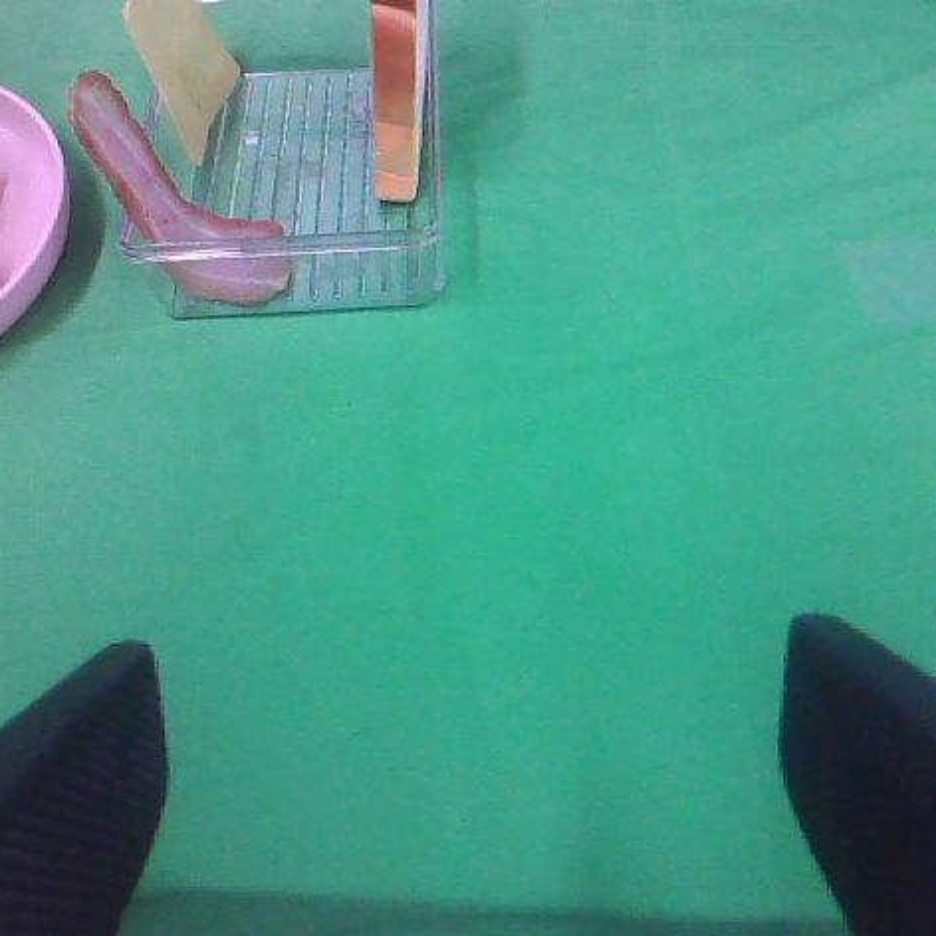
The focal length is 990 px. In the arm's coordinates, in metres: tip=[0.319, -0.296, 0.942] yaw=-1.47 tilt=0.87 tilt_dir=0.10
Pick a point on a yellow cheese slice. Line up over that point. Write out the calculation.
Yellow cheese slice: at (193, 70)
Going straight down, the gripper lands at: (436, 873)
Gap right in the image ≈ -0.116 m
Gap up in the image ≈ 0.356 m
Image right, in the arm's axes = (cos(yaw), sin(yaw)) = (cos(-1.47), sin(-1.47)) = (0.101, -0.995)
Image up, in the arm's axes = (-sin(yaw), cos(yaw)) = (0.995, 0.101)
Move = gap right * image right + gap up * image up = -0.116 * (0.101, -0.995) + 0.356 * (0.995, 0.101) = (0.343, 0.151) m
Target = tip + move = (0.319, -0.296) + (0.343, 0.151) = (0.662, -0.145) m
Distance to move = sqrt(0.343^2 + 0.151^2) = 0.375 m
Lined up already (within 0.02 m)? 0.375 >= 0.02, so no
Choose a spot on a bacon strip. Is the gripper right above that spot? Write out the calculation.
Bacon strip: at (110, 133)
Going straight down, the gripper lands at: (436, 873)
Gap right in the image ≈ -0.127 m
Gap up in the image ≈ 0.262 m
Image right, in the arm's axes = (cos(yaw), sin(yaw)) = (cos(-1.47), sin(-1.47)) = (0.101, -0.995)
Image up, in the arm's axes = (-sin(yaw), cos(yaw)) = (0.995, 0.101)
Move = gap right * image right + gap up * image up = -0.127 * (0.101, -0.995) + 0.262 * (0.995, 0.101) = (0.248, 0.153) m
Target = tip + move = (0.319, -0.296) + (0.248, 0.153) = (0.567, -0.143) m
Distance to move = sqrt(0.248^2 + 0.153^2) = 0.291 m
Lined up (within 0.02 m)? 0.291 >= 0.02, so no
